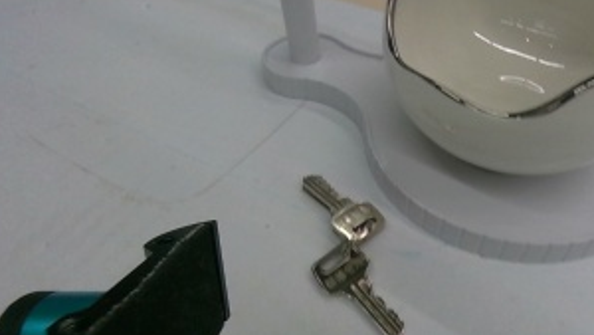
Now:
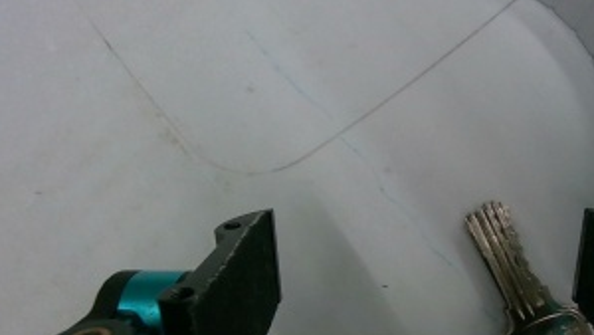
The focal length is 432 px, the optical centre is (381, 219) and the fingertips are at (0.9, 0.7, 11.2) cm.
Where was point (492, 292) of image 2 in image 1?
[323, 210]
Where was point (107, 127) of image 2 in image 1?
[89, 203]
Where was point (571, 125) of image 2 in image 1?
[344, 140]
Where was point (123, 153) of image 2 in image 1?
[101, 211]
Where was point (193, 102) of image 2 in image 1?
[140, 180]
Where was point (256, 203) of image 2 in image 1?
[187, 215]
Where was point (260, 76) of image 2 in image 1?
[177, 160]
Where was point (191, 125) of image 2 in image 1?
[141, 190]
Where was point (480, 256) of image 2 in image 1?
[313, 198]
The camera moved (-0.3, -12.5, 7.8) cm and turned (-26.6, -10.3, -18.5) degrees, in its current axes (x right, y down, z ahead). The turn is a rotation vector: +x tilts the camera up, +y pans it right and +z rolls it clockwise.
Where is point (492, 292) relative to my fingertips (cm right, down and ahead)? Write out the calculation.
Match in image 1: (323, 210)
Lens distortion: small
Without the rotation = (323, 210) rotated by (26.6, 10.3, 18.5) degrees = (441, -13)
Disparity in y = -13 - 292 = -305 px
Pixels from centre = -13 - 219 = -232 px
Depth = (focal length × move down - pixels from centre × move ahead) / disparity = (432 × (-12.5) - (-232) × 7.8) / (-305) = (-5400 - (-1809.6)) / (-305) = -3590.4 / (-305) = 11.8 cm
Right of the camera = (x - centre x) × depth / focal length = (492 - 381) × 11.8 / 432 = 3.0 cm
Down from the camera = (y - centre y) × depth / focal length = (292 - 219) × 11.8 / 432 = 2.0 cm
Offset = (right, down, depth) - fingertips = (3.0, 2.0, 11.8) - (0.9, 0.7, 11.2) = (2.1, 1.3, 0.6) cm
Would closing now pinch that exact spot? maybe
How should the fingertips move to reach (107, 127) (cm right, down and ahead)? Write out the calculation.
Match in image 1: (89, 203)
Lens distortion: small
Without the rotation = (89, 203) rotated by (26.6, 10.3, 18.5) degrees = (204, -95)
Disparity in y = -95 - 127 = -222 px
Pixels from centre = -95 - 219 = -314 px
Depth = (focal length × move down - pixels from centre × move ahead) / disparity = (432 × (-12.5) - (-314) × 7.8) / (-222) = (-5400 - (-2449.2)) / (-222) = -2950.8 / (-222) = 13.3 cm
Right of the camera = (x - centre x) × depth / focal length = (107 - 381) × 13.3 / 432 = -8.4 cm
Down from the camera = (y - centre y) × depth / focal length = (127 - 219) × 13.3 / 432 = -2.8 cm
Offset = (right, down, depth) - fingertips = (-8.4, -2.8, 13.3) - (0.9, 0.7, 11.2) = (-9.3, -3.5, 2.1) cm
Would closing now pinch that exact spot? no
